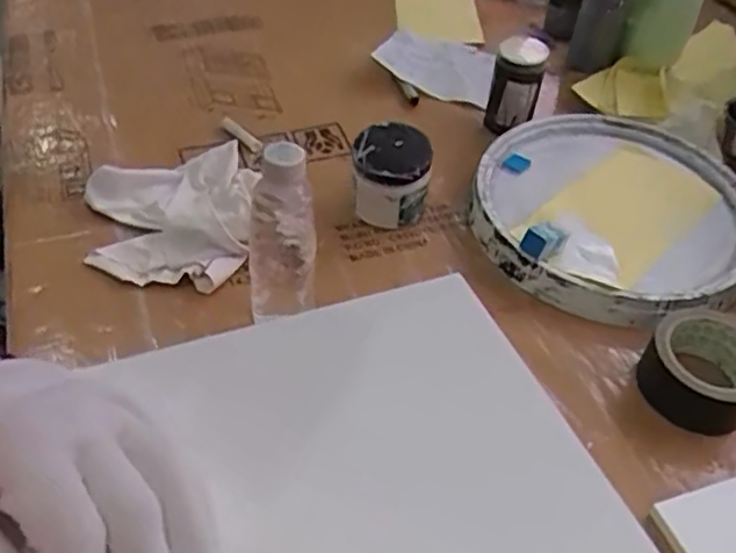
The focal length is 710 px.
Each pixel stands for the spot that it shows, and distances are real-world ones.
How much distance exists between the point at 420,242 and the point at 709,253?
28.0cm

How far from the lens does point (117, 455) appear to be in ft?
0.898

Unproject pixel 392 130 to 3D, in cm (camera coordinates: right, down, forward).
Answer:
(2.5, -14.7, 71.8)

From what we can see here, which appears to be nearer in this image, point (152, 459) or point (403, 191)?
point (152, 459)

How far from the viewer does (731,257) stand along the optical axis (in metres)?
0.678

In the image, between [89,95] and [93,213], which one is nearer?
[93,213]

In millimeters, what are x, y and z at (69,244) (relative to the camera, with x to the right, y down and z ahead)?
(-295, -32, 702)

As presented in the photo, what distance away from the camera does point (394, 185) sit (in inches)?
27.01

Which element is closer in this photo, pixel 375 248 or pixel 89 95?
pixel 375 248

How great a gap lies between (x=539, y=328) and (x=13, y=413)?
501 mm

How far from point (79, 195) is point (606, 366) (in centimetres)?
55.2

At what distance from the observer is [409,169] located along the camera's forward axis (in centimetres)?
67.6

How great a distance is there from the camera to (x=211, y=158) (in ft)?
2.531

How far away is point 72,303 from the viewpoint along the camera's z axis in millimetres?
660

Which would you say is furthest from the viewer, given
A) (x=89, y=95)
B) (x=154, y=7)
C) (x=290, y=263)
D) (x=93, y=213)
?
(x=154, y=7)

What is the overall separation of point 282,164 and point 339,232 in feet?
0.722

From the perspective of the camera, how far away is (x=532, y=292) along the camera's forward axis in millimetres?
676

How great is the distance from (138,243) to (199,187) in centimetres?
9.4

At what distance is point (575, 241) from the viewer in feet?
2.268

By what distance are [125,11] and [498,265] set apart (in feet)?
2.481

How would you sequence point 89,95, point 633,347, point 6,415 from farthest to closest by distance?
point 89,95, point 633,347, point 6,415

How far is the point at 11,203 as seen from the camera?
2.438ft

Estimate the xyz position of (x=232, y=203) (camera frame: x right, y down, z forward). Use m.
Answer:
(-0.134, -0.072, 0.703)
